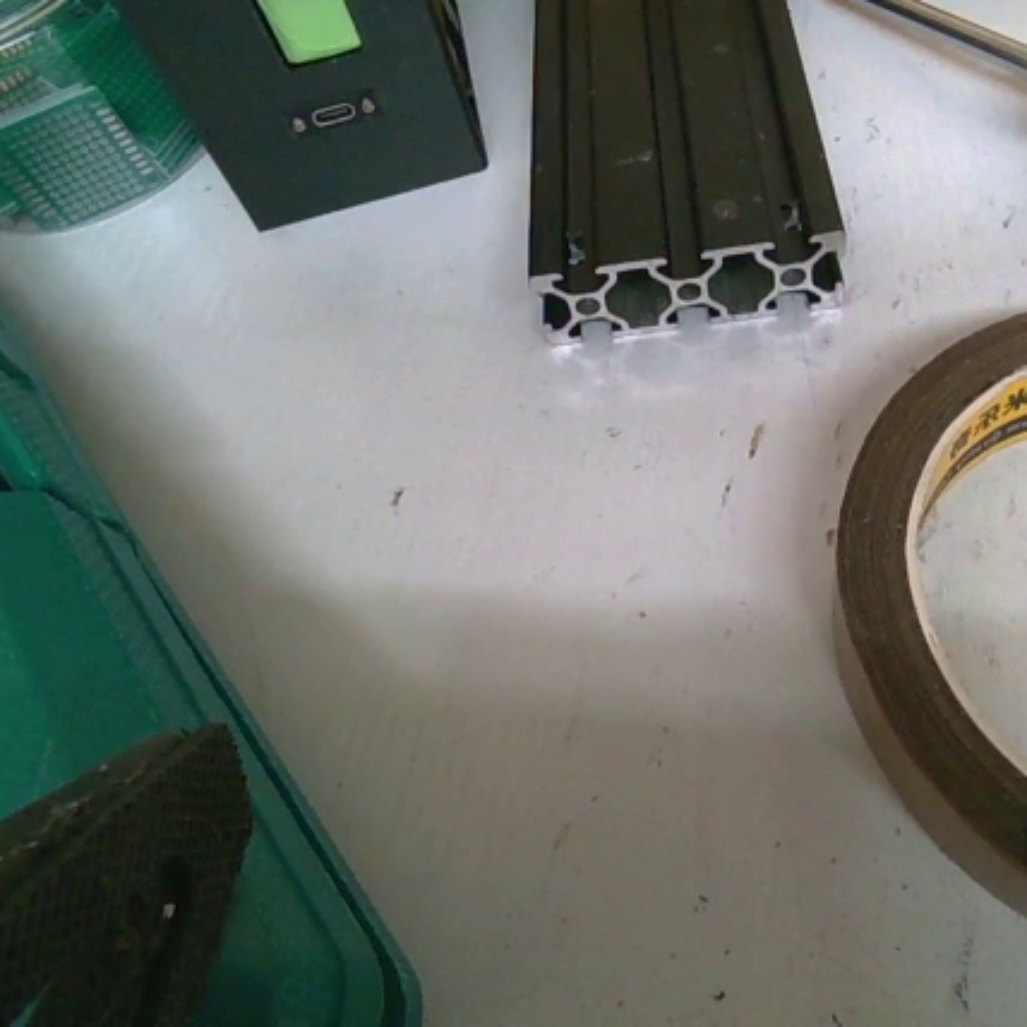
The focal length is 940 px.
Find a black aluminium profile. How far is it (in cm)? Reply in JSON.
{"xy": [685, 197], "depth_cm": 18.6}
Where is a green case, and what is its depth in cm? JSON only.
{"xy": [29, 649], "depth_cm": 11.8}
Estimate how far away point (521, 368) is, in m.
0.191
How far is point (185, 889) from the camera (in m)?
0.084
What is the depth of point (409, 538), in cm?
17.3
